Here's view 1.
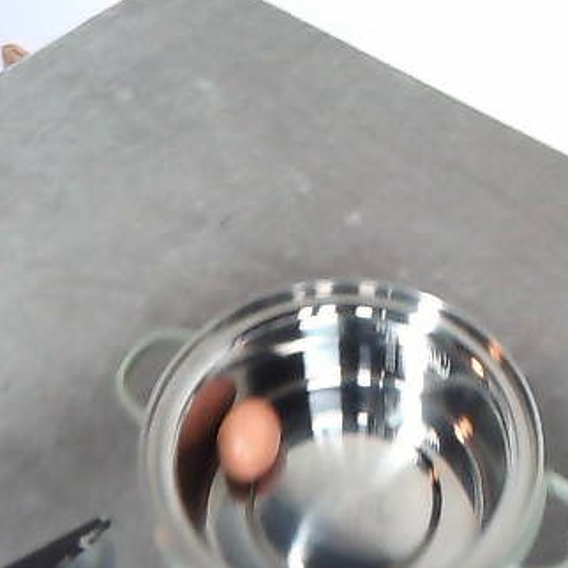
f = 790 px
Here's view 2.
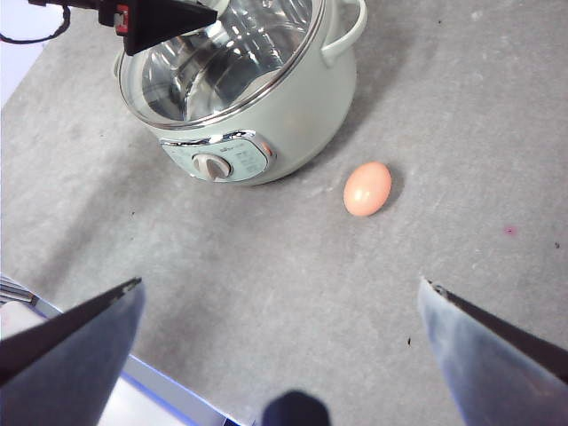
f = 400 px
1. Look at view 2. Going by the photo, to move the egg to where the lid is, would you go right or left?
Left
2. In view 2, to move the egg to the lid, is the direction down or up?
Up
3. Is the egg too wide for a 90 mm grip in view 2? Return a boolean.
False
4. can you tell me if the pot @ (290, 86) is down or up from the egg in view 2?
Up
